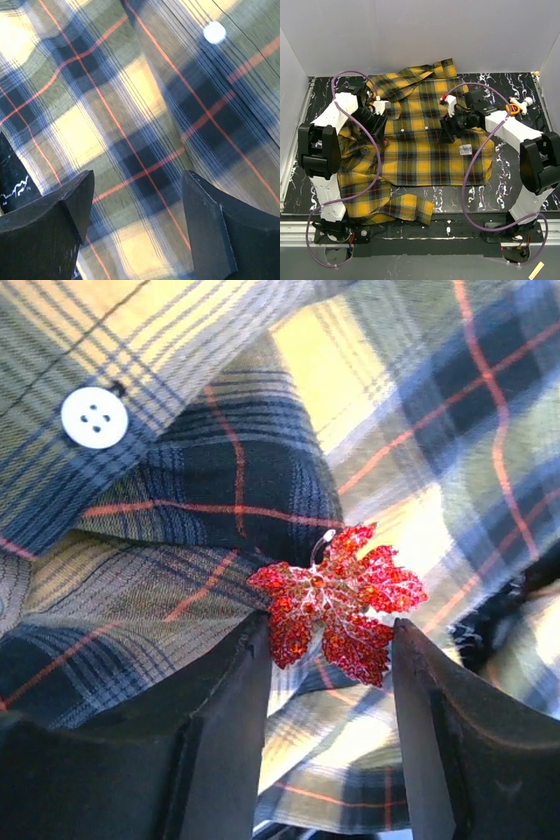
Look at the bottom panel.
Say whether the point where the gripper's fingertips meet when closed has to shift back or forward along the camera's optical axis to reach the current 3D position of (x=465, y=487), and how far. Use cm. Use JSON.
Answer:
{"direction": "forward", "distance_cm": 8.4}

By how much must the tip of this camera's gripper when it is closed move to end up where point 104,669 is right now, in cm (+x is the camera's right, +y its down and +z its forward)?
(-6.9, 1.5, 1.5)

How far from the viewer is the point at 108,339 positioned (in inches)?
4.47

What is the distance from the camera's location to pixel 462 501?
238mm

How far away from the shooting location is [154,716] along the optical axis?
0.077 meters

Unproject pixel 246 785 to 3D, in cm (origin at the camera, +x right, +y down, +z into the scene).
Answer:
(-0.7, 4.8, 10.7)

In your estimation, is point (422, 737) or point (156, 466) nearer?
point (422, 737)

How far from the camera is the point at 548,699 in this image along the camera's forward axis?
12.80 inches

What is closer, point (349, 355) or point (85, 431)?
point (85, 431)

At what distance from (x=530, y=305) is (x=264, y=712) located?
0.178 metres

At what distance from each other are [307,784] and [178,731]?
13.21 inches

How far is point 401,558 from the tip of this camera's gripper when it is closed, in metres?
0.099

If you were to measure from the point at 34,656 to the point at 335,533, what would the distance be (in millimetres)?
103

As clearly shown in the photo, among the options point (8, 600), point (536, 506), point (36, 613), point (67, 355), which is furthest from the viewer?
point (536, 506)

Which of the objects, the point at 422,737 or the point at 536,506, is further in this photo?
the point at 536,506

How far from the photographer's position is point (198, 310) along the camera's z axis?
0.379ft

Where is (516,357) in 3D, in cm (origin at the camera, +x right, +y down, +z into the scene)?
(9.6, -8.2, 19.5)

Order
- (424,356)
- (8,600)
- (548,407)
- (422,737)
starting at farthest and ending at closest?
(548,407) > (424,356) > (8,600) > (422,737)

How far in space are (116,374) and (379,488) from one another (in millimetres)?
123

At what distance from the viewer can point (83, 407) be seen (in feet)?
0.399

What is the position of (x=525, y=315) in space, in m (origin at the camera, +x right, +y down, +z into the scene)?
(0.095, -0.095, 0.186)

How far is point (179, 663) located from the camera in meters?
0.163

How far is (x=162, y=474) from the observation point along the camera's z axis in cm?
15.4

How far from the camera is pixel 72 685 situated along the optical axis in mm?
163

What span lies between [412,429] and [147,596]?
4.77 inches

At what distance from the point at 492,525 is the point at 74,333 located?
21.2 cm

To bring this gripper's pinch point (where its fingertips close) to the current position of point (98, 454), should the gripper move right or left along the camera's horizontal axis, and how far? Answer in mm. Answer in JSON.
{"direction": "left", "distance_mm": 59}
